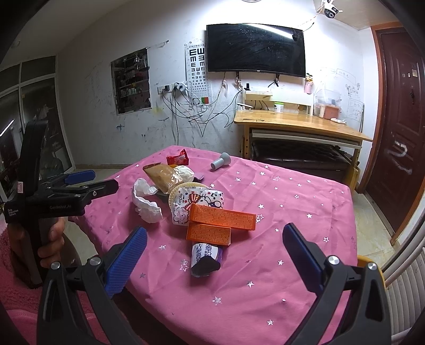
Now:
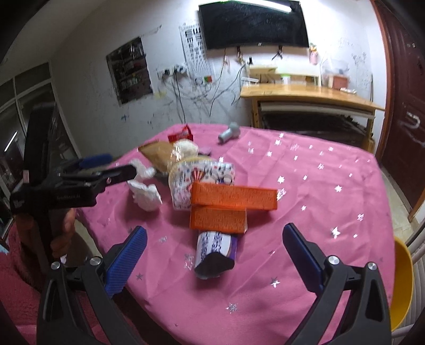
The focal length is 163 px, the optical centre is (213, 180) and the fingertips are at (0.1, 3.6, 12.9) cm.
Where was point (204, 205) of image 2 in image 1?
[199, 222]
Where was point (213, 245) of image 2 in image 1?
[205, 252]
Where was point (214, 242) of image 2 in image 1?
[206, 249]
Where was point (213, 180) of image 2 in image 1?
[206, 203]
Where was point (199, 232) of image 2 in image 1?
[193, 243]
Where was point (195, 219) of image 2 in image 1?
[191, 233]
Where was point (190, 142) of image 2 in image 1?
[187, 169]
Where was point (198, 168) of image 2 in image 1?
[195, 192]
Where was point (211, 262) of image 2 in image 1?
[202, 266]
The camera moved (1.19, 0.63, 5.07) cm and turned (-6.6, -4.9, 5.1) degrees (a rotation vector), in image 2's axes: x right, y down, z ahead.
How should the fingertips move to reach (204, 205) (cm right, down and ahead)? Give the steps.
Same point in image 1: (199, 222)
Lens distortion: small
Without the rotation = (199, 222) rotated by (6.6, 4.9, -5.1) degrees = (216, 203)
Shift in x = 216 − 204 = 12 px
Pixels from centre = 216 − 213 = 3 px
Depth = (focal length × move right − pixels from centre × move ahead) / shift = (163 × 1.19 − 3 × 5.07) / 12 = (193.97 − 15.21) / 12 = 178.76 / 12 = 14.9 cm
Right of the camera = (x − centre x) × depth / focal length = (204 − 213) × 14.9 / 163 = -0.8 cm
Down from the camera = (y − centre y) × depth / focal length = (205 − 180) × 14.9 / 163 = 2.3 cm
Offset = (right, down, depth) − fingertips = (-0.8, 2.3, 14.9) − (0.1, 3.6, 12.9) = (-0.9, -1.3, 2.0) cm
Between the fingers? no
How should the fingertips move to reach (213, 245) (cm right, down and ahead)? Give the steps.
Same point in image 1: (205, 252)
Lens distortion: too large to triangulate
Estimated depth ≈ 12.3 cm
Right of the camera ≈ 0.0 cm
Down from the camera ≈ 5.2 cm
Offset = (right, down, depth) − fingertips = (0.0, 5.2, 12.3) − (0.1, 3.6, 12.9) = (-0.1, 1.6, -0.6) cm
Between the fingers? maybe
